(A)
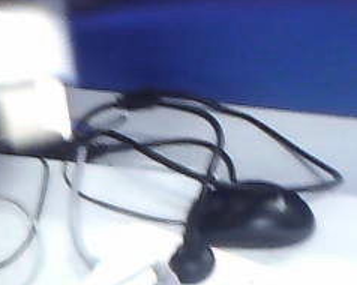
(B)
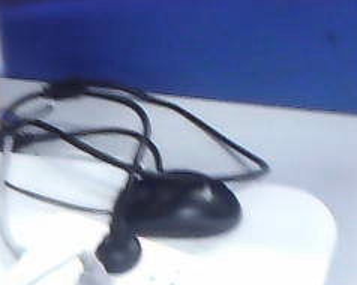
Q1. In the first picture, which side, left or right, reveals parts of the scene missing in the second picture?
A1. left

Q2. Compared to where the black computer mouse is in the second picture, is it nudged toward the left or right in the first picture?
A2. right

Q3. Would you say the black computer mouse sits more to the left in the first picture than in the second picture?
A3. no

